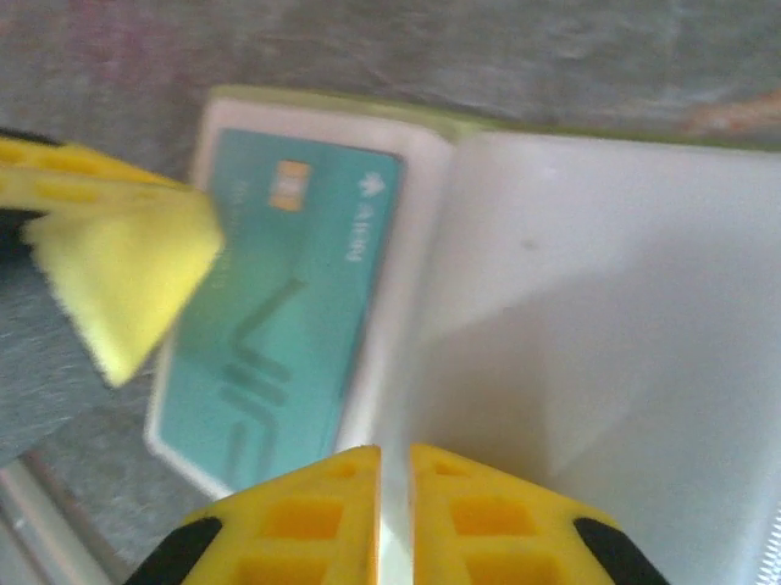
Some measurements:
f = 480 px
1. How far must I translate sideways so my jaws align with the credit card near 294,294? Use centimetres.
left 2.3 cm
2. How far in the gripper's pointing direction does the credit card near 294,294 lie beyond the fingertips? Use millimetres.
~27 mm
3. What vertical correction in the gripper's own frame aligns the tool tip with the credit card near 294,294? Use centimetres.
up 2.4 cm
